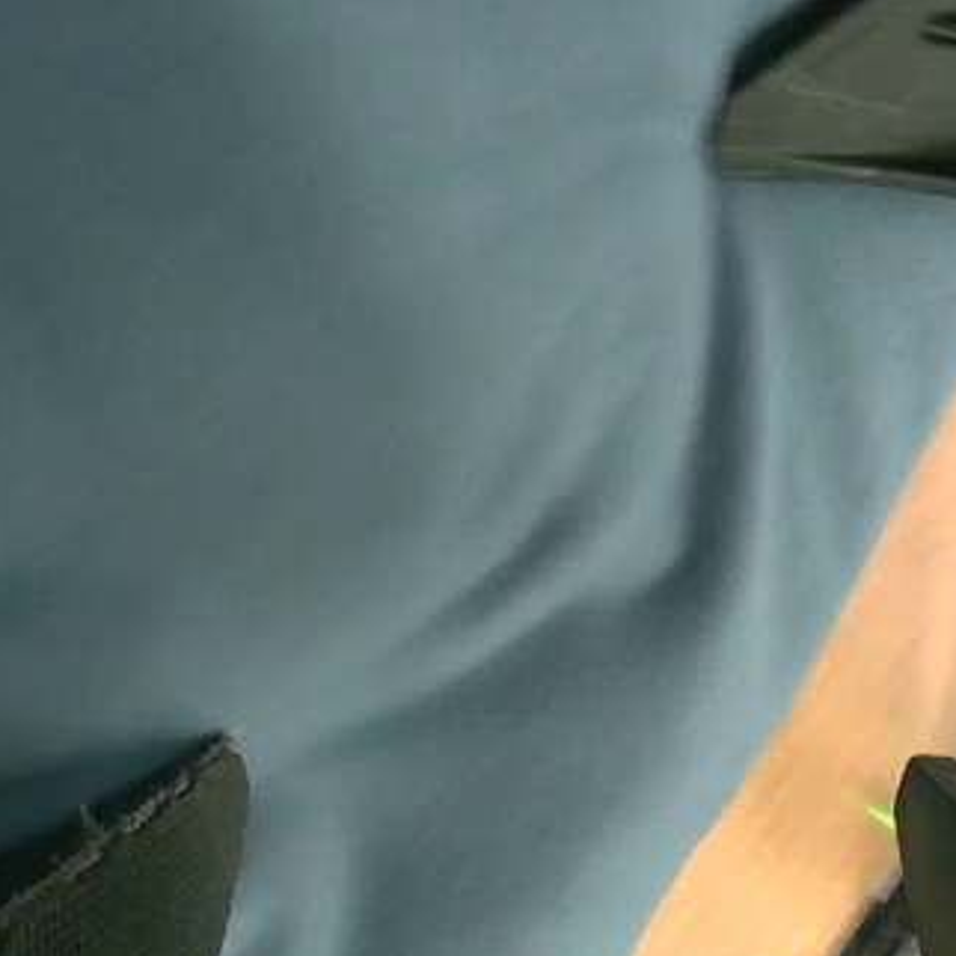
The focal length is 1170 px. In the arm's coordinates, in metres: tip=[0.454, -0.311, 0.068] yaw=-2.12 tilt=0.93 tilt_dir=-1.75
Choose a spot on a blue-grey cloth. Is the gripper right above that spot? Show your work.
Blue-grey cloth: at (209, 316)
Where the gripper would land: (404, 672)
Gap right in the picture ~ -0.019 m
Gap up in the picture ~ 0.056 m
Picture right, in the arm's axes = (cos(yaw), sin(yaw)) = (cos(-2.12), sin(-2.12)) = (-0.522, -0.853)
Picture up, in the arm's axes = (-sin(yaw), cos(yaw)) = (0.853, -0.522)
Move = gap right * picture right + gap up * picture up = -0.019 * (-0.522, -0.853) + 0.056 * (0.853, -0.522) = (0.058, -0.013) m
New position = tip + move = (0.454, -0.311) + (0.058, -0.013) = (0.512, -0.324) m
Distance to move = sqrt(0.058**2 + (-0.013)**2) = 0.059 m
Lined up (within 0.02 m)? 0.059 >= 0.02, so no
